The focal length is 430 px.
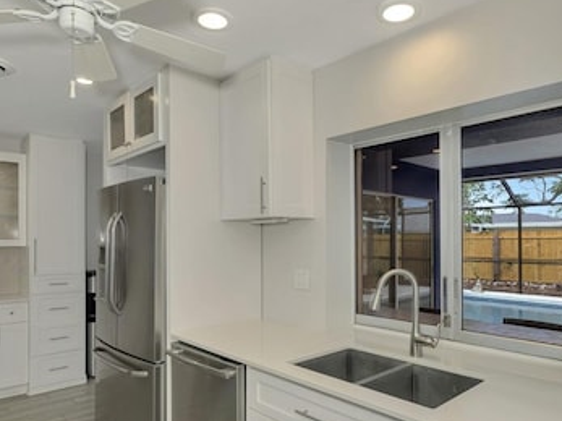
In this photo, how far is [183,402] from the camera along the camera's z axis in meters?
2.16

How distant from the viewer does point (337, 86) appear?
245cm

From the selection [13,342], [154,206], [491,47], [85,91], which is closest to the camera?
[491,47]

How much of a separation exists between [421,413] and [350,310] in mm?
1169

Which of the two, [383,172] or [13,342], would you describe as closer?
[383,172]

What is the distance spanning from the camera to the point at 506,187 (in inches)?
78.6

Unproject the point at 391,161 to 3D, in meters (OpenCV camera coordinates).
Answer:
(0.63, -0.27, 2.50)

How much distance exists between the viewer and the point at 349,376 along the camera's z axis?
2047 mm

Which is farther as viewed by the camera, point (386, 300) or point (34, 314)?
point (34, 314)

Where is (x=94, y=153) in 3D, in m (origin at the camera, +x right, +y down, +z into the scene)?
(-2.07, -0.62, 4.75)

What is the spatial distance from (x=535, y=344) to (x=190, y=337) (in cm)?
162

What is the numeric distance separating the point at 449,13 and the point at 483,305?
1.33 m

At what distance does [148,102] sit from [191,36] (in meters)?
0.62

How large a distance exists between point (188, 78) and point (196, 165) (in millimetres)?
510

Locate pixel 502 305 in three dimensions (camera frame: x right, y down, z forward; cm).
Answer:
(101, 44, 195)

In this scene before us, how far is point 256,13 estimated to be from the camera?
6.42ft

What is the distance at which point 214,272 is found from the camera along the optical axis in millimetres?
2569

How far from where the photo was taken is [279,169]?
2380 mm

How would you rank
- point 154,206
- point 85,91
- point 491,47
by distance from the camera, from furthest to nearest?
1. point 85,91
2. point 154,206
3. point 491,47

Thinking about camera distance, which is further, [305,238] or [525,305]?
[305,238]

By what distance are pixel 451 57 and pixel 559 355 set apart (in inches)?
52.1

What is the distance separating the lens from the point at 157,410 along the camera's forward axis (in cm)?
229

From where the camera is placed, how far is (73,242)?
4.03 metres
